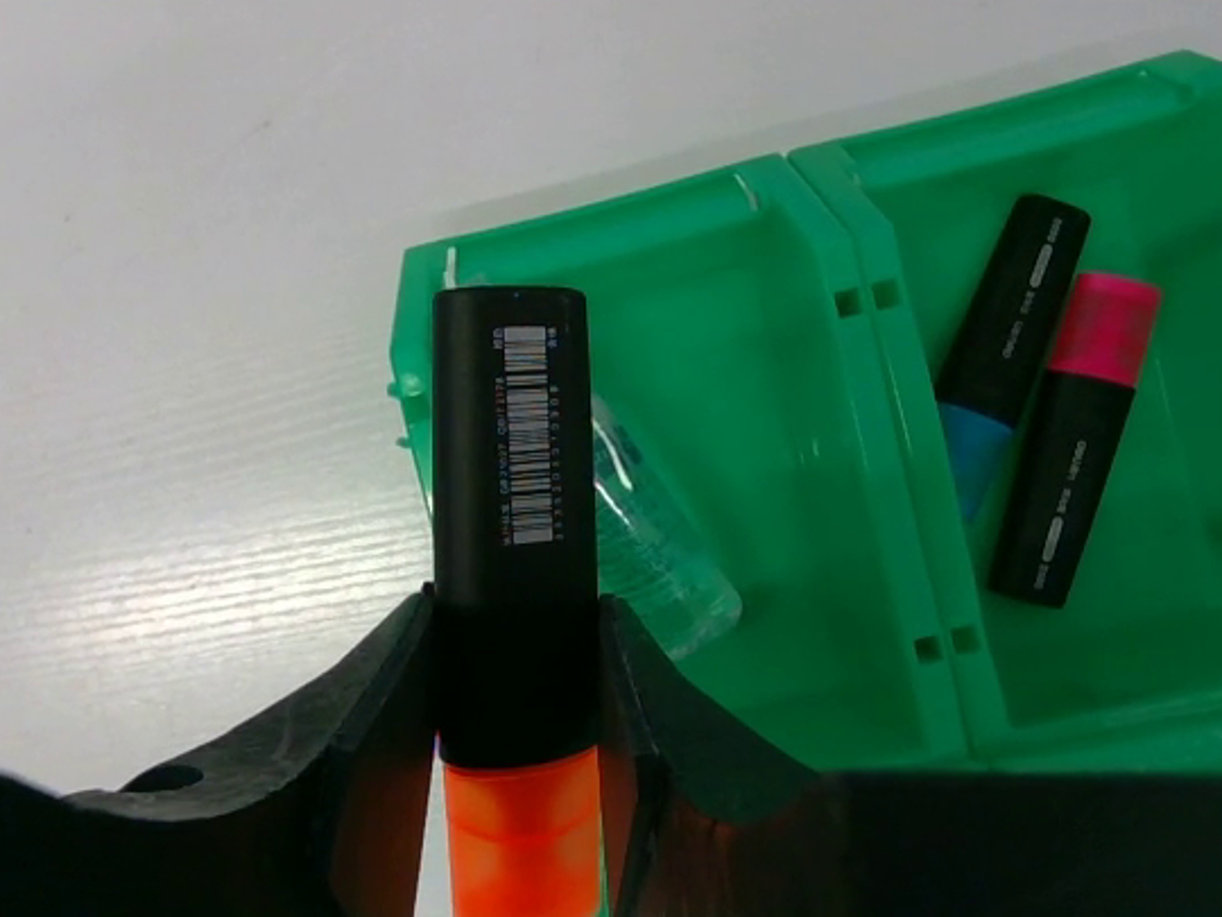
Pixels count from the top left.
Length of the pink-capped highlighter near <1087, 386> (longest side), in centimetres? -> 10.4 cm
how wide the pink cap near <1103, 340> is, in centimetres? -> 2.6 cm
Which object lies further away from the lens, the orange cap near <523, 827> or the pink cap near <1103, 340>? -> the pink cap
